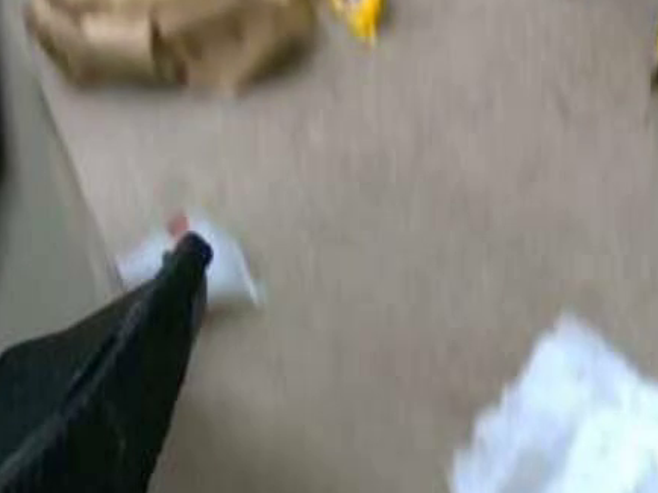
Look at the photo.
Of pixel [513, 34] and pixel [288, 244], which sits deeper in the scene?
pixel [513, 34]

Of pixel [229, 18] and pixel [654, 232], which sits deeper in the scene?
pixel [229, 18]

Pixel [288, 244] from pixel [229, 18], distance? Report lengths in millimeters.
approx 145 mm

I'm checking: pixel [276, 443] further than 220 mm from the camera?
Yes.

Estimate the true distance between pixel [654, 232] and pixel [513, 34]. Report lengths in millimeters.
Somewhere around 171 mm.

Could you work out the distance between pixel [285, 402] and pixel [276, 443]? Report lengths in millimeters.
They're about 18 mm apart.

Along the viewing direction, how far away is pixel [285, 402]? Report lengths in millimeters.
It's about 407 mm away.

Along the viewing direction, how far away is pixel [270, 466]? Report lengths in millimeters.
Depth: 390 mm.

